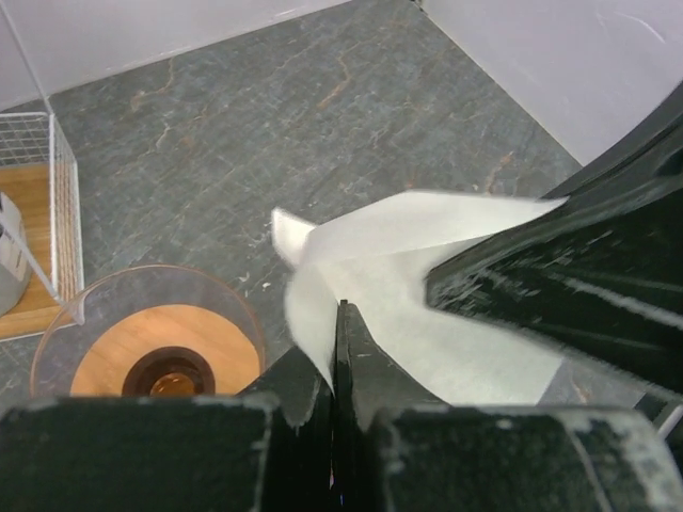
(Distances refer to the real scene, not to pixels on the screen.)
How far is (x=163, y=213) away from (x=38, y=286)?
14.1cm

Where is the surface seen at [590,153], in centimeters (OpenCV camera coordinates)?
(37.1, -15.3, 68.1)

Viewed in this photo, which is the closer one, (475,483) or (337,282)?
(475,483)

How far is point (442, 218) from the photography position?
13.4cm

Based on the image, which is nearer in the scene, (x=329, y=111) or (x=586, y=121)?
(x=329, y=111)

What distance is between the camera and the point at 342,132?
24.48 inches

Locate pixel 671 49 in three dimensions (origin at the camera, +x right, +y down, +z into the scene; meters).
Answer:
(0.416, -0.261, 0.574)

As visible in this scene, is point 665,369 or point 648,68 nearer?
point 665,369

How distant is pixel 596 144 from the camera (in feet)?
2.236

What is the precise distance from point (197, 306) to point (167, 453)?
0.313 meters

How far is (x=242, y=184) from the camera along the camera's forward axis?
21.80 inches

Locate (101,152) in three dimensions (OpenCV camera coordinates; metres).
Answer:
(-0.279, -0.121, 0.535)

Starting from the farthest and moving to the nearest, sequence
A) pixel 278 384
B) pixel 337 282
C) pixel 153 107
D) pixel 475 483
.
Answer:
pixel 153 107 → pixel 337 282 → pixel 278 384 → pixel 475 483

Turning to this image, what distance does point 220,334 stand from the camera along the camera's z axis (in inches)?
12.75

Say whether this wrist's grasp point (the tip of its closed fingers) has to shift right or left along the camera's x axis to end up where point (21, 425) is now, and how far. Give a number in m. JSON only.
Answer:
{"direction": "left", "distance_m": 0.022}

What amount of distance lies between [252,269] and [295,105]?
9.98 inches

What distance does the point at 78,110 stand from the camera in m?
0.556

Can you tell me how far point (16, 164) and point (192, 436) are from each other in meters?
0.586

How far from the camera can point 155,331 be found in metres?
0.315

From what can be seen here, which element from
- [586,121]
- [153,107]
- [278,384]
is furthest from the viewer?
[586,121]

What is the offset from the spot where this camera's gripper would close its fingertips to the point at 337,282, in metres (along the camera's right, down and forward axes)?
(0.000, -0.010, 0.000)

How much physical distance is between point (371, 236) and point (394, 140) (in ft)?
1.701

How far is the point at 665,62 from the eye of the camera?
0.586 m

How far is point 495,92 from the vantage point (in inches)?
28.48

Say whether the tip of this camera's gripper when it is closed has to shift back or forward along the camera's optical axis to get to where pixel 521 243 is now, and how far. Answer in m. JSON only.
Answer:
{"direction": "back", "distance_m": 0.023}

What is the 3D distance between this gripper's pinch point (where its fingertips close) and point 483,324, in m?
0.048
